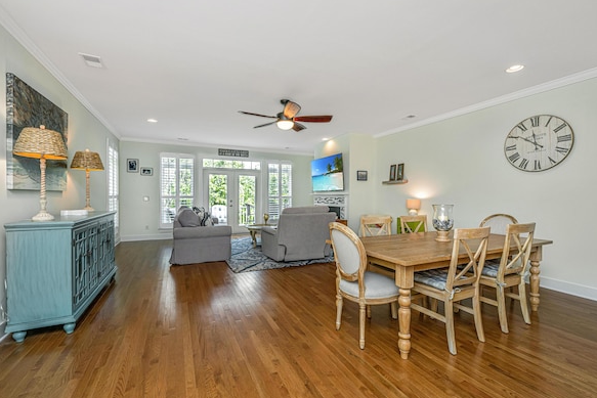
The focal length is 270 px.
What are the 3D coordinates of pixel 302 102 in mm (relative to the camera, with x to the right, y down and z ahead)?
(73, -1577, 4457)

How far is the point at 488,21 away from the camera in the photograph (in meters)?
2.33

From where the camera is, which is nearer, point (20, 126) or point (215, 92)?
point (20, 126)

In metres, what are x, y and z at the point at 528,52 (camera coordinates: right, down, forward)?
(2.45, -1.55, 2.82)

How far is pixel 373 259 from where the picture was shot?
8.03 feet

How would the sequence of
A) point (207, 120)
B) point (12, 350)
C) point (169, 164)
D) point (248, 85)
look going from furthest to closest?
point (169, 164), point (207, 120), point (248, 85), point (12, 350)

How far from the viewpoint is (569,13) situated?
221cm

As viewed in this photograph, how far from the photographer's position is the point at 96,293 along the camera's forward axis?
3.13 m

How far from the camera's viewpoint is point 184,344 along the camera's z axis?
2.29 m

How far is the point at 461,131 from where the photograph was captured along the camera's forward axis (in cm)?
474

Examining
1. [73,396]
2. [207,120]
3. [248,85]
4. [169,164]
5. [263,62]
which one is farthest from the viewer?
[169,164]

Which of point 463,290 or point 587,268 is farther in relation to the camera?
point 587,268

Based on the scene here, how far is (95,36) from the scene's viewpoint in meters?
2.66

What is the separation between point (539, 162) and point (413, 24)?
285cm

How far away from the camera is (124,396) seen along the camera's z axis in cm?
169

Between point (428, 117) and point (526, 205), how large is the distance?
2.31 meters

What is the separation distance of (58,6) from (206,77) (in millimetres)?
1485

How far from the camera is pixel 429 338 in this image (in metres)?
2.37

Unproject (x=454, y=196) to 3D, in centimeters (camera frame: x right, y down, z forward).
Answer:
(284, -4, 490)

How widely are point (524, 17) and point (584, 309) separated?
3.07 metres

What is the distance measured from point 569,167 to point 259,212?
7.33 m

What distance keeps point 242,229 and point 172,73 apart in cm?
603

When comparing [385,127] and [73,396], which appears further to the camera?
[385,127]
